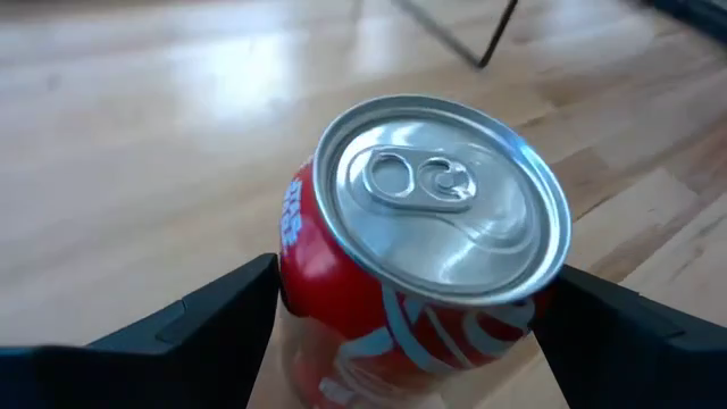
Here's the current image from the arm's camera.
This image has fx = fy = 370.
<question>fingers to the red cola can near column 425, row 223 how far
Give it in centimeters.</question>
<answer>The fingertips are 3.2 centimeters from the red cola can near column 425, row 223.</answer>
